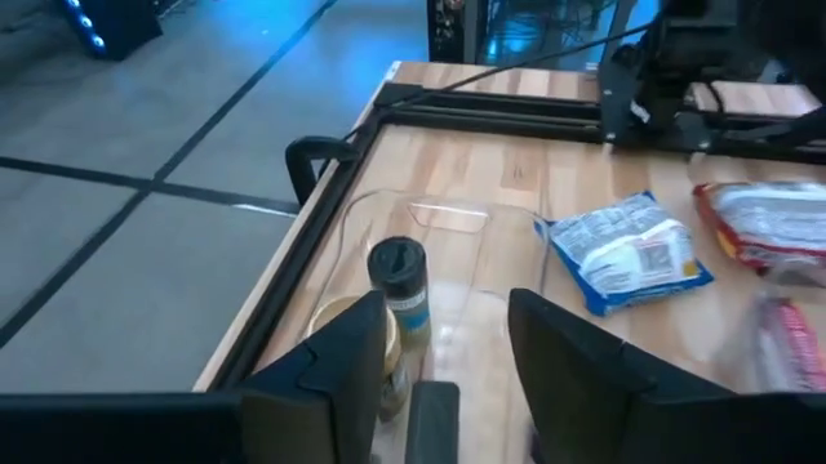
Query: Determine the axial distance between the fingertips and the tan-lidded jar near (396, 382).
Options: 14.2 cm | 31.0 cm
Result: 14.2 cm
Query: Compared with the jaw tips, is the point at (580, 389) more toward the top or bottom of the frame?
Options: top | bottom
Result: bottom
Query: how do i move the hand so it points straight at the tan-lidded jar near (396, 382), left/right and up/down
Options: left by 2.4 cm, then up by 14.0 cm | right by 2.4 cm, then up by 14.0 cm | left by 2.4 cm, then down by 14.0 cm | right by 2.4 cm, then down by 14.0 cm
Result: left by 2.4 cm, then down by 14.0 cm
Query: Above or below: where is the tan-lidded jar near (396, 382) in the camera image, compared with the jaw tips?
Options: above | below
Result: below
